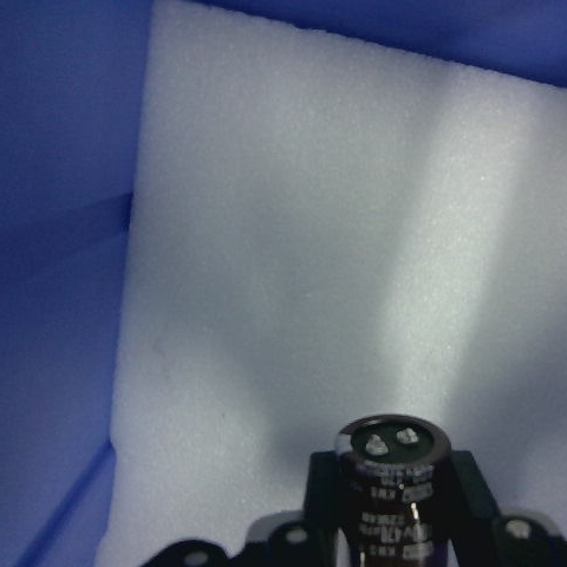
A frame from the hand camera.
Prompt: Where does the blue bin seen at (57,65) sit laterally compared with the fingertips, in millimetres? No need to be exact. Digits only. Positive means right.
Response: -77

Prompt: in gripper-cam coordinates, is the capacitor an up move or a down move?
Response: up

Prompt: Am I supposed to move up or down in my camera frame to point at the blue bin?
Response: up

